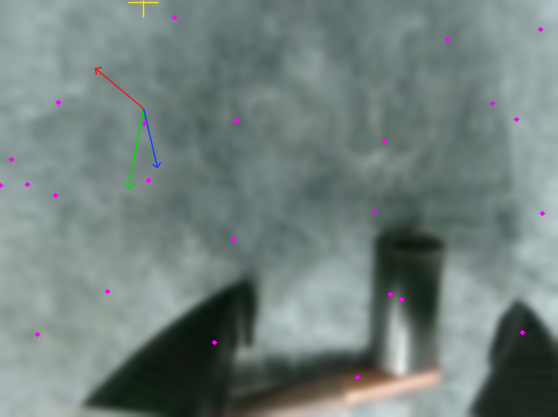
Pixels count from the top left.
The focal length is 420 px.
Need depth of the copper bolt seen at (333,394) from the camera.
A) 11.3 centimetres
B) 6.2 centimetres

A

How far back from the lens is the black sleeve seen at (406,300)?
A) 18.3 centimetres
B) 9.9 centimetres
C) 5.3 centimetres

B

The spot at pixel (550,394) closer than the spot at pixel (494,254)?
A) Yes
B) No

A

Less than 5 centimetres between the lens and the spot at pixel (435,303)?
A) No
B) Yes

A

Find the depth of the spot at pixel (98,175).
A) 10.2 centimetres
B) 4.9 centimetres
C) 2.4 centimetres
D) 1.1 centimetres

A

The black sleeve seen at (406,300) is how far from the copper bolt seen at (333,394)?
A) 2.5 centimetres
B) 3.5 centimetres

B

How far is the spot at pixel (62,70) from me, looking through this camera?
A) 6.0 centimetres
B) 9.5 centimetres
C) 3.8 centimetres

B

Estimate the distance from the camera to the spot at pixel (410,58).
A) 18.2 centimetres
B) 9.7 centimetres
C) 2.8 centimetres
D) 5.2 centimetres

B

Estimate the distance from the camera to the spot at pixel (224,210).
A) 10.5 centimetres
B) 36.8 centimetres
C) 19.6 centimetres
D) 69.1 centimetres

A

